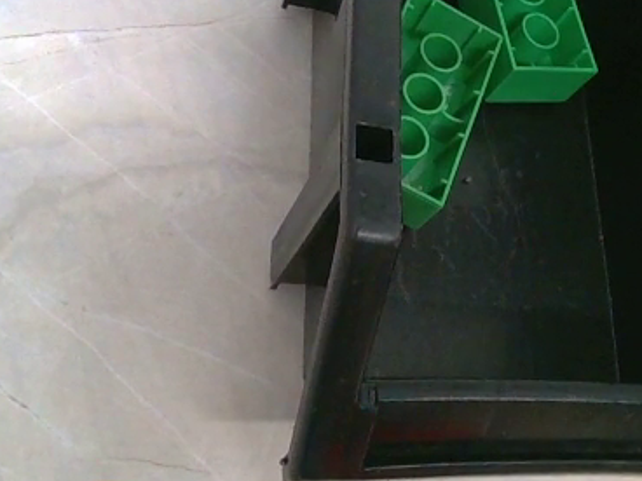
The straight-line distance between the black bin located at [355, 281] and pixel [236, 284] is 0.074m.
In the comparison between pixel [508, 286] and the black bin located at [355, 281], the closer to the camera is the black bin located at [355, 281].
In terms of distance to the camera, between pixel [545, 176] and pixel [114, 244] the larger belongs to pixel [545, 176].
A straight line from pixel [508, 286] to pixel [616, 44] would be 0.091m long.
